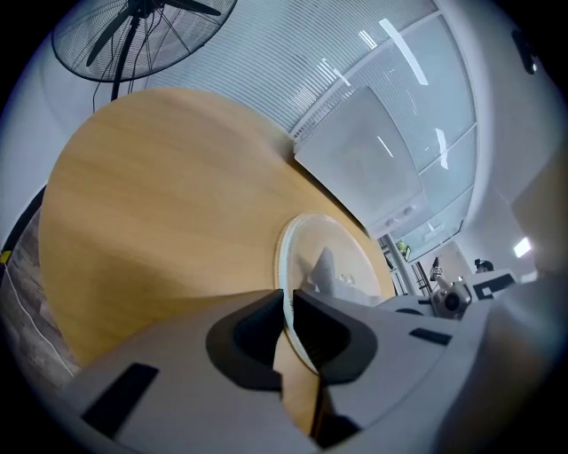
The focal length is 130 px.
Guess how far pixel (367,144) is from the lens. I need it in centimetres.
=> approximately 26.1 cm
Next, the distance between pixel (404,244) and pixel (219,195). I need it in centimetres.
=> approximately 243.2 cm
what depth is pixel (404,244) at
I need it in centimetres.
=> approximately 164.5 cm
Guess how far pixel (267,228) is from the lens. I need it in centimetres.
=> approximately 15.5 cm
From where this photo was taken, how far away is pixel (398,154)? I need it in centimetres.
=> approximately 26.0 cm
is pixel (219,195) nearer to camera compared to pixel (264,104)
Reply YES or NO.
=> YES
